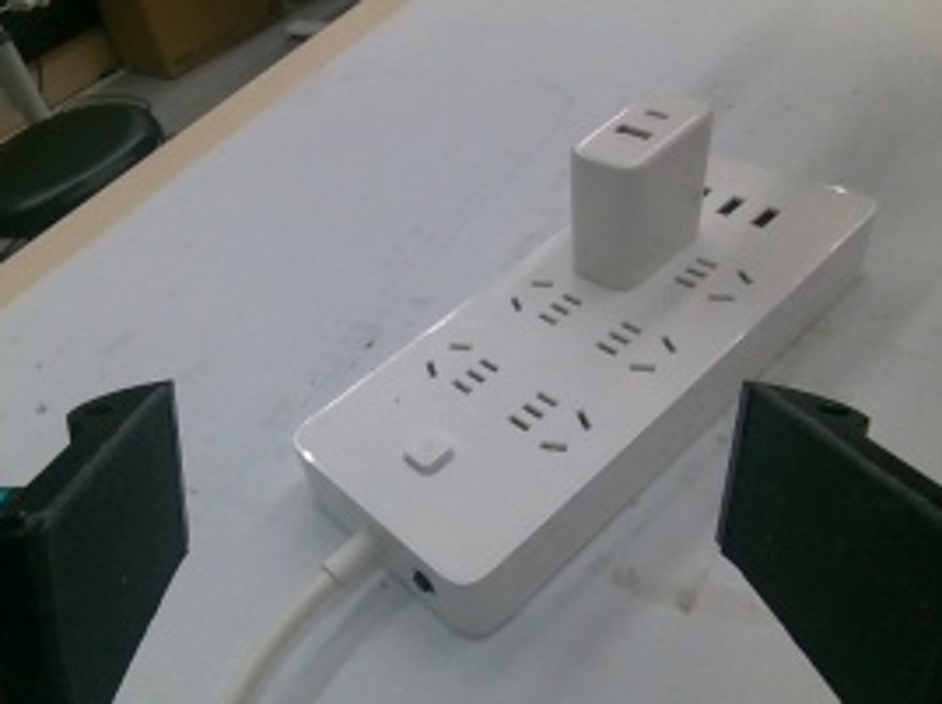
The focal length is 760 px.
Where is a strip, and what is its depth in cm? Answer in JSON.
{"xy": [590, 376], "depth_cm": 24.3}
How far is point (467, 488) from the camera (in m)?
0.222
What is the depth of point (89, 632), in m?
0.078
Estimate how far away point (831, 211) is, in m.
0.272
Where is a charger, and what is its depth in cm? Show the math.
Pixel: (639, 190)
Edge pixels: (642, 103), (642, 281)
Apparent size = 281 - 103 = 178 px
Actual size ≈ 5.8 cm
Distance = focal length · actual size / apparent size = 760 · 5.8 / 178 = 24.8 cm
